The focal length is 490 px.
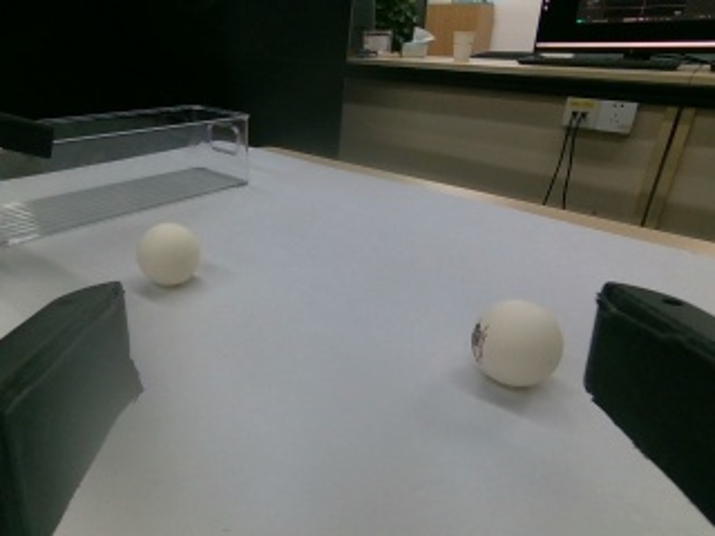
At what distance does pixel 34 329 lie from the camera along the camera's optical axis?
6.6 cm

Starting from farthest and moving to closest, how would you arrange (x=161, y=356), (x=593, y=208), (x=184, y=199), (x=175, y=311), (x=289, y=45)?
(x=593, y=208) → (x=289, y=45) → (x=184, y=199) → (x=175, y=311) → (x=161, y=356)

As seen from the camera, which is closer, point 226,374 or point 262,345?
point 226,374

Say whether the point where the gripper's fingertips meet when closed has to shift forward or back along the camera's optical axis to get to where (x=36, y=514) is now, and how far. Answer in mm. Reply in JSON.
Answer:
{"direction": "back", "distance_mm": 55}

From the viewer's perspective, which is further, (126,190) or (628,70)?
(628,70)

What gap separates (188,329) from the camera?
0.859 ft

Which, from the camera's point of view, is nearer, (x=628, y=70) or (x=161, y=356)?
(x=161, y=356)

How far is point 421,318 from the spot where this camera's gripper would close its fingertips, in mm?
181

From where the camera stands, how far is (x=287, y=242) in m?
0.380

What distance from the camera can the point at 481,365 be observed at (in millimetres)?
229

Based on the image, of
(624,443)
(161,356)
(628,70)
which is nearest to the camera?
(624,443)

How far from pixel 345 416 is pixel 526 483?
0.074m

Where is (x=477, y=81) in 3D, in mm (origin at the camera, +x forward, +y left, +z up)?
(1578, -376, 593)

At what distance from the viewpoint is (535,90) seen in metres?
1.489

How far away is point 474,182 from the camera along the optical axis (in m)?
1.684

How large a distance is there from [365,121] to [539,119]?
2.111 feet

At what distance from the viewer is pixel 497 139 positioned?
1.595m

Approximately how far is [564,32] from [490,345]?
1.803 meters

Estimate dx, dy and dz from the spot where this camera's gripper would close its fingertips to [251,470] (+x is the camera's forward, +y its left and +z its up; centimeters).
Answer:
(6.8, 3.8, -7.0)

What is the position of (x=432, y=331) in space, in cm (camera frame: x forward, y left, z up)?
(27.6, -4.1, -3.5)

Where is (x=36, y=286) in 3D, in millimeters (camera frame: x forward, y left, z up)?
(293, 206, -12)

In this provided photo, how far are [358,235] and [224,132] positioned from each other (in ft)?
0.598

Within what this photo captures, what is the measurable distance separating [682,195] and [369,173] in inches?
43.78

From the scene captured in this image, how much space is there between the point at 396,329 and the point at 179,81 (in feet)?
2.715

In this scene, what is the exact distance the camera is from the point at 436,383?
0.234 m

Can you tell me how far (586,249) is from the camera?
0.393m

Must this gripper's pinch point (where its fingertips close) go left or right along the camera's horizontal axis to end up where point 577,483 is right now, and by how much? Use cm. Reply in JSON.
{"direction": "right", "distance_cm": 8.3}
